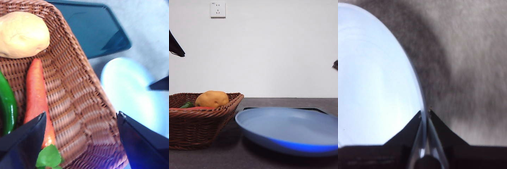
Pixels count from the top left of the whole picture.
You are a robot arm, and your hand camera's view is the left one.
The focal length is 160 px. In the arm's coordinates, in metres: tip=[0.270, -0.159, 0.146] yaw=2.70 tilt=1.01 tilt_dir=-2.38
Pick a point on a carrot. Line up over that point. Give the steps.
Carrot: at (37, 95)
Spot straight below the gripper: (38, 145)
Gap right in the image ≈ -0.020 m
Gap up in the image ≈ 0.060 m
Image right, in the arm's axes = (cos(yaw), sin(yaw)) = (cos(2.70), sin(2.70)) = (-0.904, 0.427)
Image up, in the arm's axes = (-sin(yaw), cos(yaw)) = (-0.427, -0.904)
Move = gap right × image right + gap up × image up = -0.020 × (-0.904, 0.427) + 0.060 × (-0.427, -0.904) = (-0.008, -0.063) m
New position = tip + move = (0.270, -0.159) + (-0.008, -0.063) = (0.262, -0.222) m
Distance to move = √((-0.008)² + (-0.063)²) = 0.064 m
Lined up before moving (within 0.02 m)? 0.064 ≥ 0.02, so no
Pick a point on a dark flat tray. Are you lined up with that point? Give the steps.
Dark flat tray: at (97, 28)
Spot straight below the gripper: (38, 145)
Gap right in the image ≈ 0.114 m
Gap up in the image ≈ 0.308 m
Image right, in the arm's axes = (cos(yaw), sin(yaw)) = (cos(2.70), sin(2.70)) = (-0.904, 0.427)
Image up, in the arm's axes = (-sin(yaw), cos(yaw)) = (-0.427, -0.904)
Move = gap right × image right + gap up × image up = 0.114 × (-0.904, 0.427) + 0.308 × (-0.427, -0.904) = (-0.235, -0.230) m
New position = tip + move = (0.270, -0.159) + (-0.235, -0.230) = (0.035, -0.389) m
Distance to move = √((-0.235)² + (-0.230)²) = 0.329 m
Lined up (within 0.02 m)? 0.329 ≥ 0.02, so no
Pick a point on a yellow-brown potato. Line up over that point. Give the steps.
Yellow-brown potato: at (17, 33)
Spot straight below the gripper: (38, 145)
Gap right in the image ≈ -0.066 m
Gap up in the image ≈ 0.127 m
Image right, in the arm's axes = (cos(yaw), sin(yaw)) = (cos(2.70), sin(2.70)) = (-0.904, 0.427)
Image up, in the arm's axes = (-sin(yaw), cos(yaw)) = (-0.427, -0.904)
Move = gap right × image right + gap up × image up = -0.066 × (-0.904, 0.427) + 0.127 × (-0.427, -0.904) = (0.005, -0.143) m
New position = tip + move = (0.270, -0.159) + (0.005, -0.143) = (0.275, -0.302) m
Distance to move = √(0.005² + (-0.143)²) = 0.143 m
Lined up before moving (within 0.02 m)? 0.143 ≥ 0.02, so no
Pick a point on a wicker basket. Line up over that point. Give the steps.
Wicker basket: at (72, 88)
Spot straight below the gripper: (38, 145)
Gap right in the image ≈ 0.041 m
Gap up in the image ≈ 0.096 m
Image right, in the arm's axes = (cos(yaw), sin(yaw)) = (cos(2.70), sin(2.70)) = (-0.904, 0.427)
Image up, in the arm's axes = (-sin(yaw), cos(yaw)) = (-0.427, -0.904)
Move = gap right × image right + gap up × image up = 0.041 × (-0.904, 0.427) + 0.096 × (-0.427, -0.904) = (-0.078, -0.069) m
New position = tip + move = (0.270, -0.159) + (-0.078, -0.069) = (0.192, -0.228) m
Distance to move = √((-0.078)² + (-0.069)²) = 0.104 m
Lined up before moving (within 0.02 m)? 0.104 ≥ 0.02, so no
